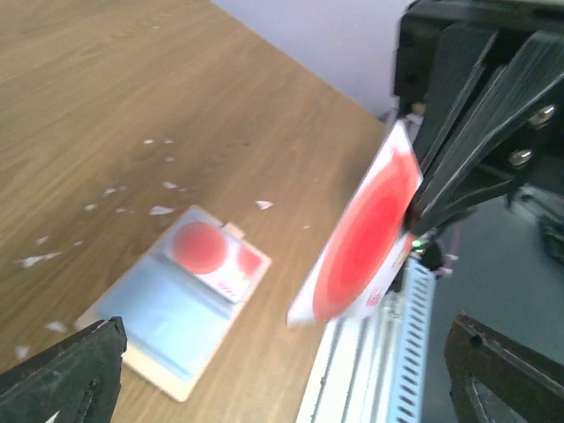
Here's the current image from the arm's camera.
| hand-cam up/down offset from the tool axis to the red-marked card @ column 367, row 248 | Up 20 millimetres |
| gripper approach distance the red disc @ column 198, row 244 | 224 millimetres |
| the red disc @ column 198, row 244 sideways distance from gripper | Left 82 millimetres |
| tool tip to the red-marked card @ column 367, row 248 along axis | 15 millimetres |
